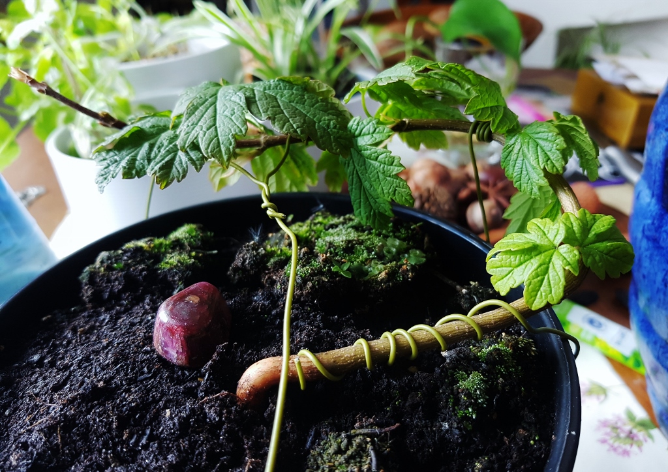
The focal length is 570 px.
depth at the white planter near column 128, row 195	29.0 centimeters
